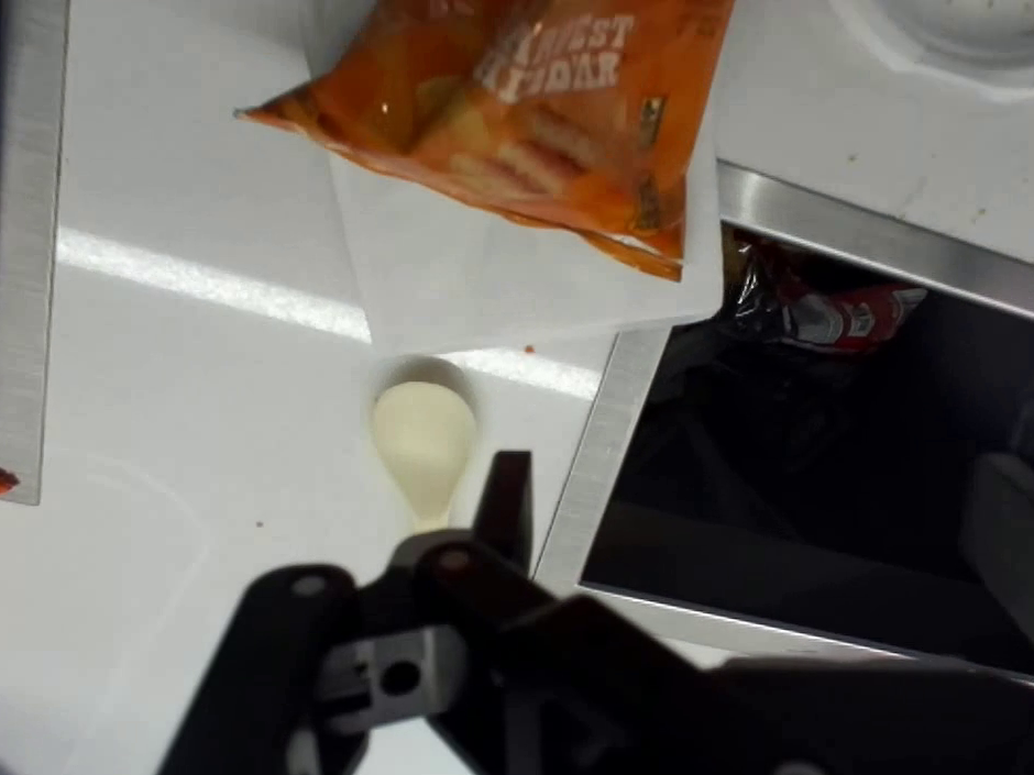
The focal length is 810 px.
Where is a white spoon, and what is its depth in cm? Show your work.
Position in the image: (425, 421)
Opposite edges: (401, 384), (453, 493)
Span in the image = √((453 - 401)² + (493 - 384)²) = 121 px
Actual span ≈ 4.7 cm
Depth = focal length × actual span / span in the image = 810 × 4.7 / 121 = 31.5 cm
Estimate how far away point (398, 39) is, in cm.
19.5
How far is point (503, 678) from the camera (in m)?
0.10
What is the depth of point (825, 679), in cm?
9.5
